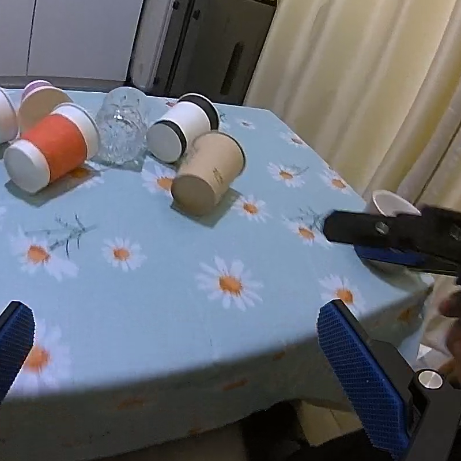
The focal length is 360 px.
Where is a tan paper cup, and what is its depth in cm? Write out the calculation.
Position in the image: (216, 160)
Opposite edges: (186, 158), (227, 188)
Apparent size = sqrt((227 - 186)^2 + (188 - 158)^2) = 51 px
True size ≈ 5.5 cm
Distance from the camera = focal length * true size / apparent size = 360 * 5.5 / 51 = 38.8 cm
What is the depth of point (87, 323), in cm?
25.2
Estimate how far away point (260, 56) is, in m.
1.31
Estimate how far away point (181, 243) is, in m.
0.35
